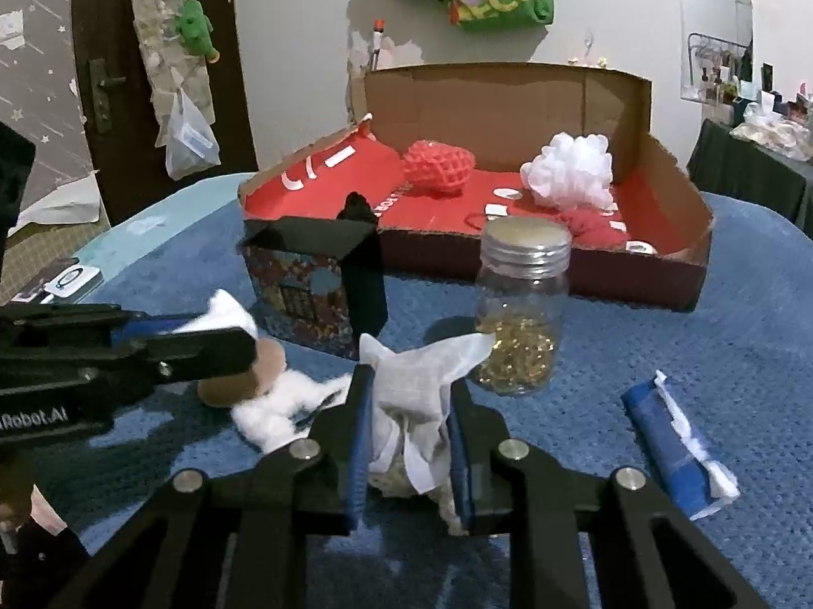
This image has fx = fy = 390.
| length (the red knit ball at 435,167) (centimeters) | 7.2 |
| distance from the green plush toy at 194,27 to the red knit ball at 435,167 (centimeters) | 132.7 |
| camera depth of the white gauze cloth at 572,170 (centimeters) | 32.3 |
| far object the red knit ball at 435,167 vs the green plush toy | green plush toy |
